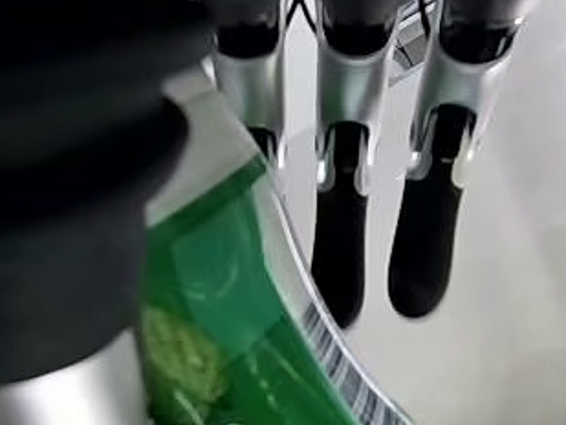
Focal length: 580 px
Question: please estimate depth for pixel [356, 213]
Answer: Approximately 164 mm.

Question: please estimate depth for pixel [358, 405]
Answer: Approximately 111 mm.

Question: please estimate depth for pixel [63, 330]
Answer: Approximately 62 mm.

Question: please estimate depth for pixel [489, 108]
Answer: Approximately 140 mm.

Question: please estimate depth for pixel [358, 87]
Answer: Approximately 153 mm.

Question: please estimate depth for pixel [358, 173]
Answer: Approximately 164 mm.

